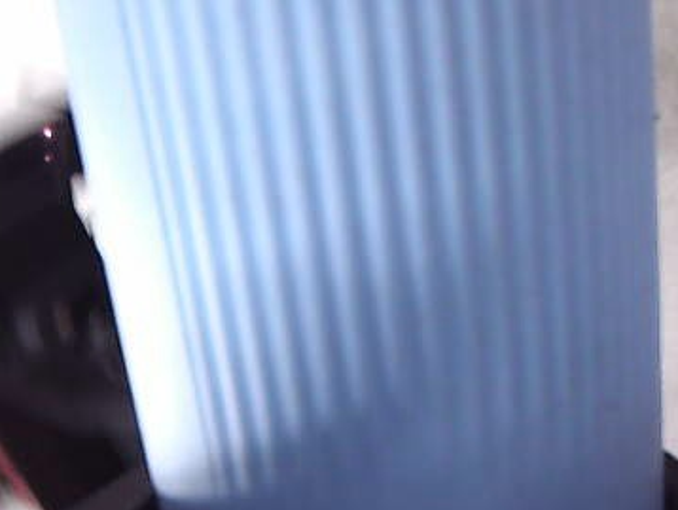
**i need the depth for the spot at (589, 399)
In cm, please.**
Estimated at 8.2 centimetres.

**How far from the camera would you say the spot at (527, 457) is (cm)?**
8.1 centimetres, roughly.

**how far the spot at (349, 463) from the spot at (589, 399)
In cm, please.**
Looks like 2.4 centimetres.

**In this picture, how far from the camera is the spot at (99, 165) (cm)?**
Depth: 8.5 centimetres.

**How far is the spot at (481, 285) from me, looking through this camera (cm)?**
The spot at (481, 285) sits about 7.7 centimetres away.

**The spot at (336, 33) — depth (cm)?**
7.2 centimetres or so.

